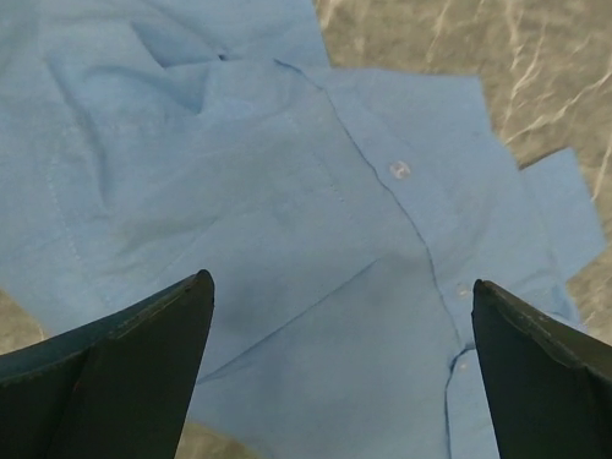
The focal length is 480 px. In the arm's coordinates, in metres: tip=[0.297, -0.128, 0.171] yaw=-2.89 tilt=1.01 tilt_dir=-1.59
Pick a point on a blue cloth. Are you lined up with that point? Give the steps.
Blue cloth: at (168, 130)
Where the gripper would land if lowered straight down: (279, 278)
Error right in the image ≈ -0.051 m
Error up in the image ≈ 0.068 m
Image right, in the arm's axes = (cos(yaw), sin(yaw)) = (cos(-2.89), sin(-2.89)) = (-0.969, -0.249)
Image up, in the arm's axes = (-sin(yaw), cos(yaw)) = (0.249, -0.969)
Move = error right * image right + error up * image up = -0.051 * (-0.969, -0.249) + 0.068 * (0.249, -0.969) = (0.066, -0.053) m
New position = tip + move = (0.297, -0.128) + (0.066, -0.053) = (0.363, -0.181) m
Distance to move = sqrt(0.066^2 + (-0.053)^2) = 0.085 m
Lined up (within 0.02 m)? 0.085 >= 0.02, so no
